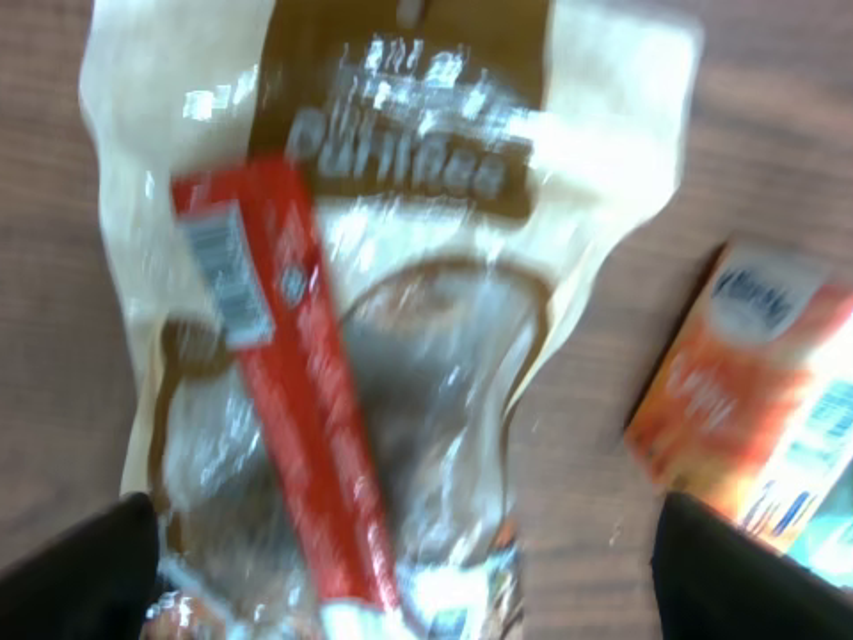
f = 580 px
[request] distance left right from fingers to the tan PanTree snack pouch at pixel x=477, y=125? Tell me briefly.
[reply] Something like 0.8 inches to the right.
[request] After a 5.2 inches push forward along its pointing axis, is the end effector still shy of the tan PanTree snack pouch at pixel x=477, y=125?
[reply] no
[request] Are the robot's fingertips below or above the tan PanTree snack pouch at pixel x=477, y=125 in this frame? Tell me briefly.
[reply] The robot's fingertips appear below the tan PanTree snack pouch at pixel x=477, y=125 in the frame.
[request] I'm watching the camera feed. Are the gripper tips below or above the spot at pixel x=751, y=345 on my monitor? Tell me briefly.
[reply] In the image, the gripper tips are below the spot at pixel x=751, y=345.
